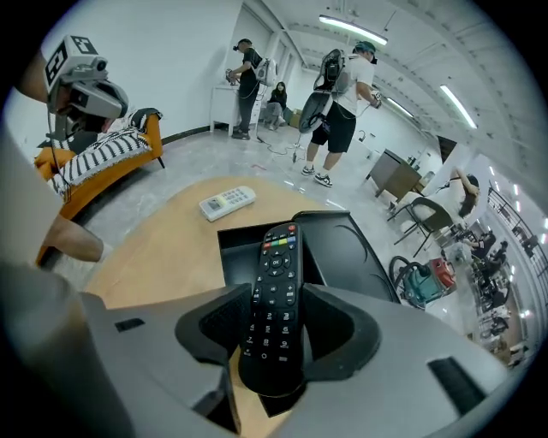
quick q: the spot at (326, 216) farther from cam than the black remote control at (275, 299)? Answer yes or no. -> yes
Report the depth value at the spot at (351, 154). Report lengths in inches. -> I'd estimate 108.0 inches.
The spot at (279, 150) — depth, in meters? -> 1.907 meters or so.
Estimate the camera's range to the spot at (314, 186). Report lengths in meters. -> 1.416 meters from the camera.
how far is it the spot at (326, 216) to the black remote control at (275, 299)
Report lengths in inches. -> ~7.2 inches
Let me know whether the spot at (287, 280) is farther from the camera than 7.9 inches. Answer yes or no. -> no
